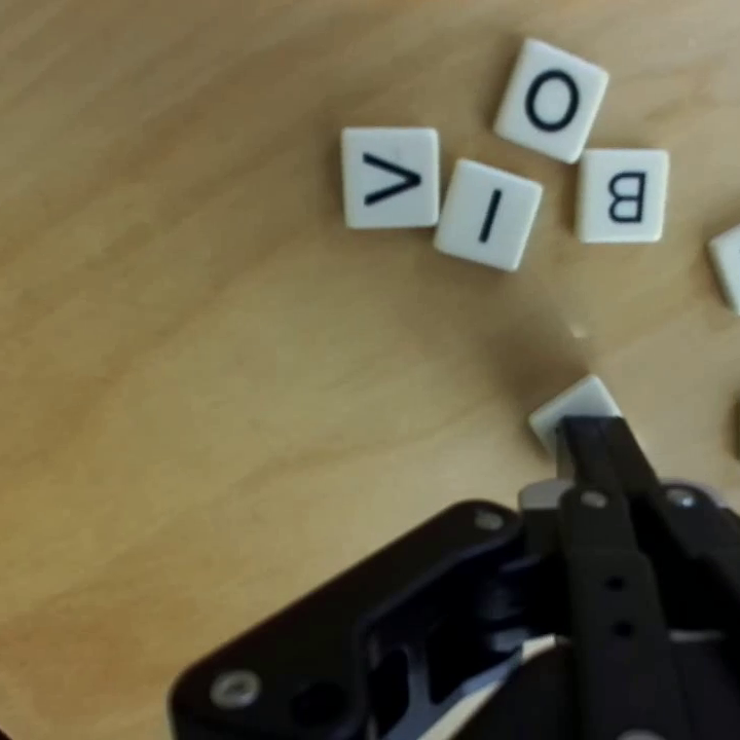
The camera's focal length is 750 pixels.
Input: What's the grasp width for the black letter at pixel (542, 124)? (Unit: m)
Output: 0.010
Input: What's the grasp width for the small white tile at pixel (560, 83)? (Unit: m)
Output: 0.018
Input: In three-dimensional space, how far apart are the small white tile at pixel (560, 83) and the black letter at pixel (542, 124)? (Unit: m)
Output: 0.008
